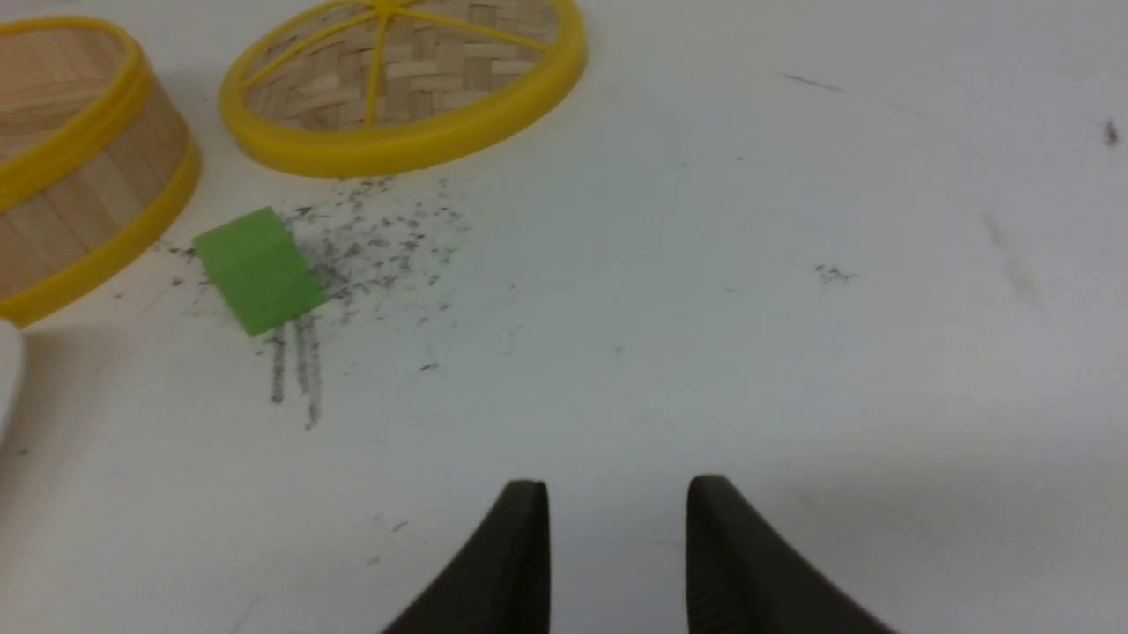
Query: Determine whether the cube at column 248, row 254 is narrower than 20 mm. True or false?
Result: false
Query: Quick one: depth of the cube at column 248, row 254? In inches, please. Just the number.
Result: 12.5
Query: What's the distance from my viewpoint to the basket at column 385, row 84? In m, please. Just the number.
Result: 0.426
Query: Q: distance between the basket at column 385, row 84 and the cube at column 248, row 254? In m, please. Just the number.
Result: 0.150
